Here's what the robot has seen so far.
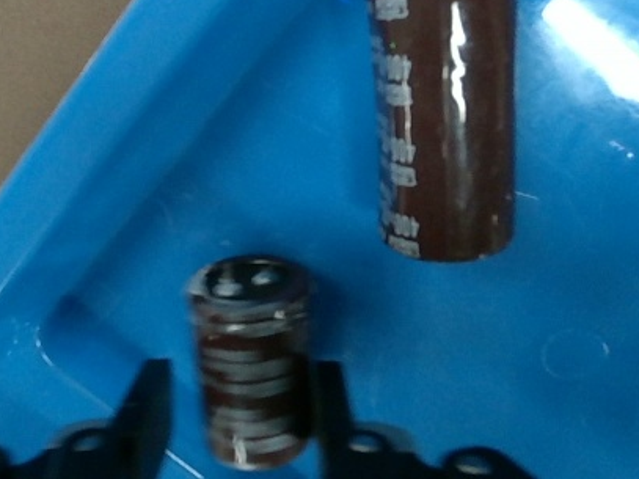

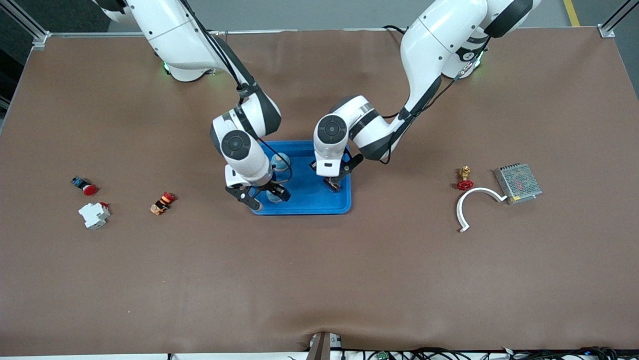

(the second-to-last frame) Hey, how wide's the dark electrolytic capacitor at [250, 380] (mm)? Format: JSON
{"estimate_mm": 25}

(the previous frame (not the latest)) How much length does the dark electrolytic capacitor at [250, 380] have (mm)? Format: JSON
{"estimate_mm": 49}

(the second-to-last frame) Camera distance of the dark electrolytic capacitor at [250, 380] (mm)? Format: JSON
{"estimate_mm": 132}

